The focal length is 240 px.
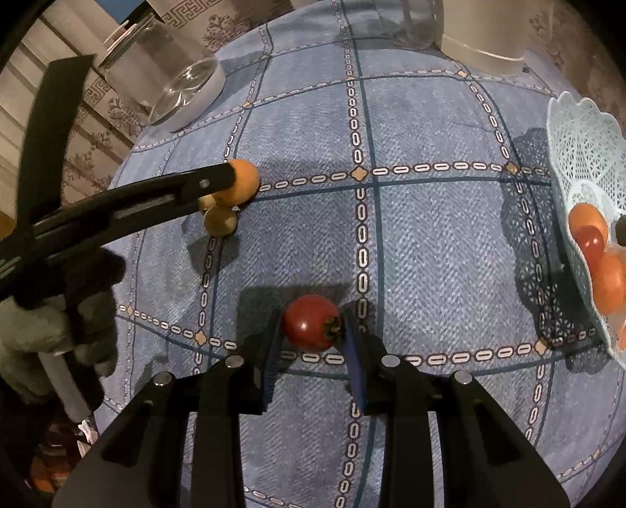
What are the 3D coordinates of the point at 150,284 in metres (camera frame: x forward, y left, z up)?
(0.211, 0.170, -0.032)

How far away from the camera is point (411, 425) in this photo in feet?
0.157

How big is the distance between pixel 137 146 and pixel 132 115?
0.619 ft

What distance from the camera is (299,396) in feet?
0.455

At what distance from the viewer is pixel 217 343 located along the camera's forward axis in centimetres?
16.9

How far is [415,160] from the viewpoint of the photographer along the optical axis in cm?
15.8

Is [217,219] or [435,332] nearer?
[435,332]

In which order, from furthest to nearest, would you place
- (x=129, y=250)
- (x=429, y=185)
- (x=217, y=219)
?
(x=129, y=250) > (x=217, y=219) > (x=429, y=185)

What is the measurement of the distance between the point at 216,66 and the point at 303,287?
0.357m

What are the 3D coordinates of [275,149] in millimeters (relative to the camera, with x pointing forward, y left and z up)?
(202, 34, 94)

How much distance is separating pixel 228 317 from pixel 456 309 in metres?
0.159

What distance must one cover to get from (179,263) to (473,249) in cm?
24.0

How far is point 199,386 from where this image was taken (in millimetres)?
67

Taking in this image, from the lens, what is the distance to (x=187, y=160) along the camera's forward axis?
0.810 feet

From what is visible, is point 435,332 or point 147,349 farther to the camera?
point 147,349

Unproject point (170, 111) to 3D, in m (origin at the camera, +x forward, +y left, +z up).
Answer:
(0.261, 0.207, 0.210)

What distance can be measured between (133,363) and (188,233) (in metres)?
0.163

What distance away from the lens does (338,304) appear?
149mm

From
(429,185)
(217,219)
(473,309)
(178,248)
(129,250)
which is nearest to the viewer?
(473,309)

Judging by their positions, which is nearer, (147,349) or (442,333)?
(442,333)

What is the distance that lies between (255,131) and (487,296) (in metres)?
0.245

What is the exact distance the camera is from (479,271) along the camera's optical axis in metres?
0.124

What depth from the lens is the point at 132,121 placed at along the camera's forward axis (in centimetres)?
38.3
